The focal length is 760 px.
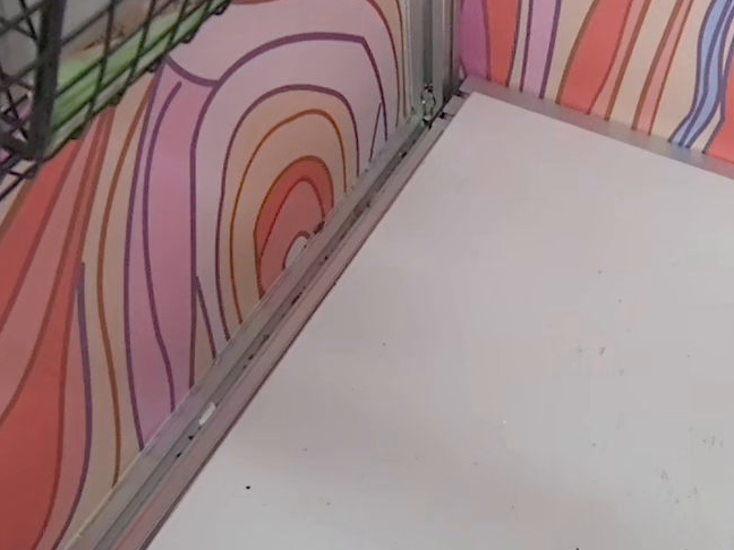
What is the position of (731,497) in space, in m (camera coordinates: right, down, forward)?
(0.198, 0.112, 0.379)

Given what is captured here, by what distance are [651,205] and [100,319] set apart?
363mm

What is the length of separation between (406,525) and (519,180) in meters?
0.265

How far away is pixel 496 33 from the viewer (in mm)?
625

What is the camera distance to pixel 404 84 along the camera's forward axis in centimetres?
65.5

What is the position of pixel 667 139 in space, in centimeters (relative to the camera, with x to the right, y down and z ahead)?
(24.1, -9.9, 59.5)

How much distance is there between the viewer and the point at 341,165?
1.968 ft

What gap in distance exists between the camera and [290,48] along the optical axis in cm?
49.9

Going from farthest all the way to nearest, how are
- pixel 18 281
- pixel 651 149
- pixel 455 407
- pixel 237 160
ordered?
pixel 651 149, pixel 237 160, pixel 455 407, pixel 18 281

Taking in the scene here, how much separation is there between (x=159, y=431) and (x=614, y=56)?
41.3 centimetres

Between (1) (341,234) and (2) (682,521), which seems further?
(1) (341,234)

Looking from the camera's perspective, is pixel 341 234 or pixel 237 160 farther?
pixel 341 234

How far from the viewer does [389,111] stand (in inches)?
25.48

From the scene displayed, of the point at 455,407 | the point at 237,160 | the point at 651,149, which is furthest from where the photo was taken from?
the point at 651,149

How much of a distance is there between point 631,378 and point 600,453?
0.181 ft

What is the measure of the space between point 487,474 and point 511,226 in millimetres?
183

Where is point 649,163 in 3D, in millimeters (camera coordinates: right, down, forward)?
(213, -77, 559)

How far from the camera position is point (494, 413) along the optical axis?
1.396 feet

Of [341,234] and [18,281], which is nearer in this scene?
[18,281]

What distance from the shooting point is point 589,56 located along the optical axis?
1.949 feet

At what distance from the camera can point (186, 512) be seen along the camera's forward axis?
15.73 inches

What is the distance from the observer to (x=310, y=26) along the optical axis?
513mm

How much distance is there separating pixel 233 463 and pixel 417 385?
0.110m
